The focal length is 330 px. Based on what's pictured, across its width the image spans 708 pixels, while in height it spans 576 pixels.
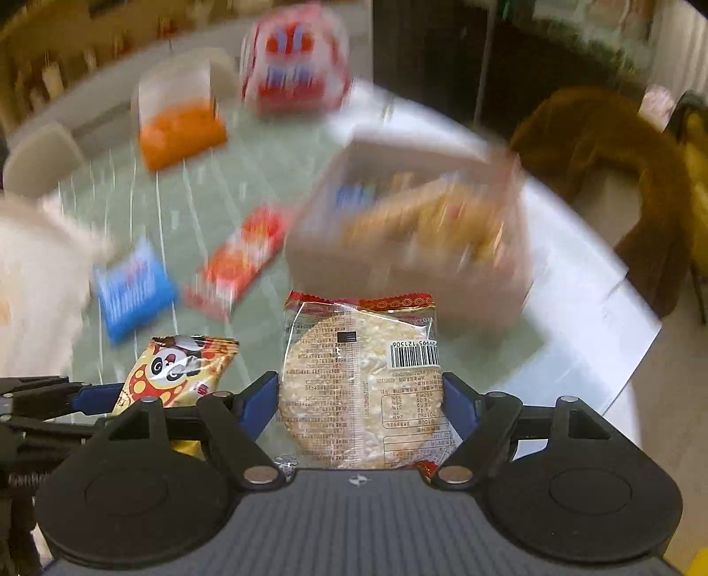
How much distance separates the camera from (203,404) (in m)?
0.082

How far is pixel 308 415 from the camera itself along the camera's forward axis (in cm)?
12.0

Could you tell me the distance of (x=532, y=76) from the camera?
4.891 feet

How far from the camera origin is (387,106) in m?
0.541

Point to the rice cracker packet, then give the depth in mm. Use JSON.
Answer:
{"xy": [361, 381], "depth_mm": 128}

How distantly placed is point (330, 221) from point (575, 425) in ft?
0.938

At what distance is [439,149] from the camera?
1.113ft

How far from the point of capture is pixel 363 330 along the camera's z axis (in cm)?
14.2

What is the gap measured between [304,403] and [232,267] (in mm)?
232

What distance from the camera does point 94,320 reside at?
0.287m

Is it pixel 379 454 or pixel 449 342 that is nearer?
pixel 379 454

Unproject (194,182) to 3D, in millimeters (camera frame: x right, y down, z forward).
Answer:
(-243, -172, 427)

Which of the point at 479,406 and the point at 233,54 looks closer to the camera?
the point at 479,406

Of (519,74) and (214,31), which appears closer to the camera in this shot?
(214,31)

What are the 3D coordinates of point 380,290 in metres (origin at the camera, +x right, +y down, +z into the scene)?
(0.018, -0.006, 0.268)

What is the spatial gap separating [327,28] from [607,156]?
57.6cm

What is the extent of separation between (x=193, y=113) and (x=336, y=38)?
0.280m

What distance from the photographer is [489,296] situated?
0.237m
